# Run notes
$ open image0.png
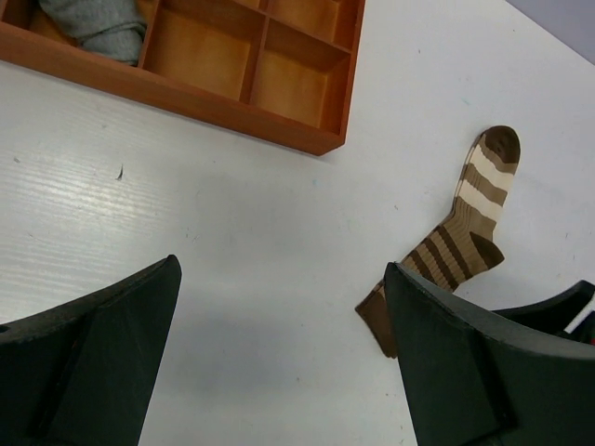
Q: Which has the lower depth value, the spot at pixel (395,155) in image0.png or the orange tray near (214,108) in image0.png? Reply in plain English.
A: It looks like the orange tray near (214,108) in image0.png is nearer.
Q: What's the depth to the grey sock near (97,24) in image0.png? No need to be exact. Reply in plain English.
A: Its depth is about 251 mm.
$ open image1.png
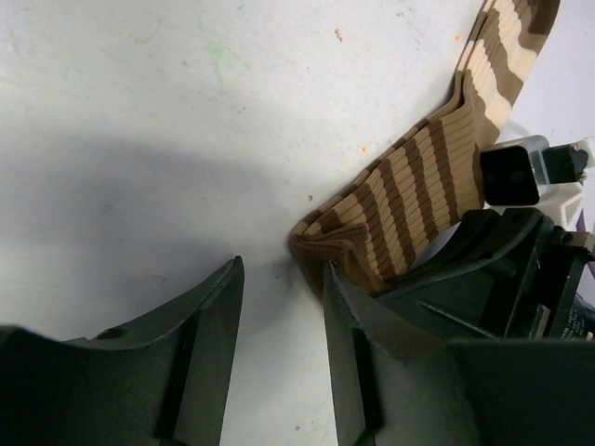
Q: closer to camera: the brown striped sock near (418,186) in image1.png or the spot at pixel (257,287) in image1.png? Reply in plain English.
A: The spot at pixel (257,287) in image1.png, I think.
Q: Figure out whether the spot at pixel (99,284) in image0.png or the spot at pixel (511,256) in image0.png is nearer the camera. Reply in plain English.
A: The spot at pixel (99,284) in image0.png is nearer the lens.
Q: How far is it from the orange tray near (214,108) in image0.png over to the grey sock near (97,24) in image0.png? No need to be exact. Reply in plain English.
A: I get 96 mm.
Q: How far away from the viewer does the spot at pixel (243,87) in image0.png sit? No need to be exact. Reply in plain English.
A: 328 mm, roughly.
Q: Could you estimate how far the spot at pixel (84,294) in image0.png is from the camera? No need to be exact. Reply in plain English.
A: I'd say 278 mm.
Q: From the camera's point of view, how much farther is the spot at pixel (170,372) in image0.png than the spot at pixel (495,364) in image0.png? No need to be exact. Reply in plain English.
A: That's about 233 mm.
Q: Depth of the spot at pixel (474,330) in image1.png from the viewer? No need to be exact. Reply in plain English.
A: Roughly 195 mm.
